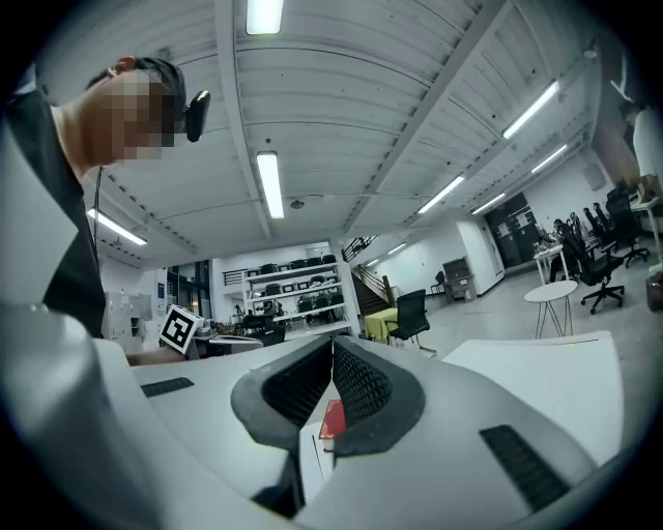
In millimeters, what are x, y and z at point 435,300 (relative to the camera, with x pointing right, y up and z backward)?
(3482, -1384, -4695)

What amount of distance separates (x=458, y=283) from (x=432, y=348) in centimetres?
318.7

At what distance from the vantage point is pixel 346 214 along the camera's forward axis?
3605mm

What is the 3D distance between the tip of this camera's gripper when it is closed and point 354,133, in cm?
222.0

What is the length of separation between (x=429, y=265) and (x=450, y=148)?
393.7 centimetres

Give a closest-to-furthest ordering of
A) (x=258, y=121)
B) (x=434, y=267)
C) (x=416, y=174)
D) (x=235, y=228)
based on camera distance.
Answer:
(x=258, y=121) → (x=416, y=174) → (x=235, y=228) → (x=434, y=267)

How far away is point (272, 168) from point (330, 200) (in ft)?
5.26

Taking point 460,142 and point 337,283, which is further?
point 337,283

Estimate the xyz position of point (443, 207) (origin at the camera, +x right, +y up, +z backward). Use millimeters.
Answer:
(3331, 1580, -4022)

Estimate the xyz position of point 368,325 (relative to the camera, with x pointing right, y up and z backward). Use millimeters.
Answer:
(697, -1297, -2929)

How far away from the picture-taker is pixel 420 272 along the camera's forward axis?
5219mm

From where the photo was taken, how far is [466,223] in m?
4.20

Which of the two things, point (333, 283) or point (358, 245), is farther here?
point (358, 245)

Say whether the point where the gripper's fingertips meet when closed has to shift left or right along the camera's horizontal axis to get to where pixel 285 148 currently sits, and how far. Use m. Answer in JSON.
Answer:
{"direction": "left", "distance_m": 0.568}

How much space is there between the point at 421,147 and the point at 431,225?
3.62 m

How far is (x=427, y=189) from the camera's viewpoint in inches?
123.53

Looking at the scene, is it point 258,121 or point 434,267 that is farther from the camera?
point 434,267

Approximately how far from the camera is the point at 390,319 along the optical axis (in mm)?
2434

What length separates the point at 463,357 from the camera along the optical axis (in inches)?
18.25

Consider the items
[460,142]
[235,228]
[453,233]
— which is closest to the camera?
[460,142]

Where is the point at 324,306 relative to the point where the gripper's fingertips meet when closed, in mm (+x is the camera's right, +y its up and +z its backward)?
(-159, -894, -2980)

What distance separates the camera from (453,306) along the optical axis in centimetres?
377.5

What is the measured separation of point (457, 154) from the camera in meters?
2.06

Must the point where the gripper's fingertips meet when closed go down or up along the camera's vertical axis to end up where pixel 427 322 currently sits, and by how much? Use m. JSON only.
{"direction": "down", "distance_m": 0.836}

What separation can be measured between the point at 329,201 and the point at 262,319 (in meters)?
2.41

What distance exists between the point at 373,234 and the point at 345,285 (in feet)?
6.00

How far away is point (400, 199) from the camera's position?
333.1 cm
